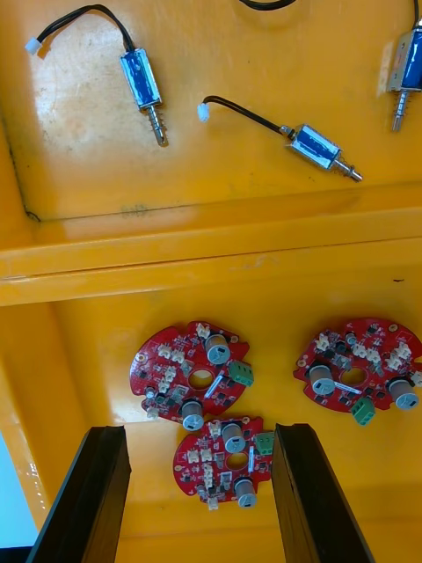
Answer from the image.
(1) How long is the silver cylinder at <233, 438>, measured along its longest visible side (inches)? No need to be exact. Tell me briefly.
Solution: Around 1in, longest side.
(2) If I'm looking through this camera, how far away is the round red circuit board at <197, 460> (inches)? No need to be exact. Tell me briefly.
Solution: Around 11in.
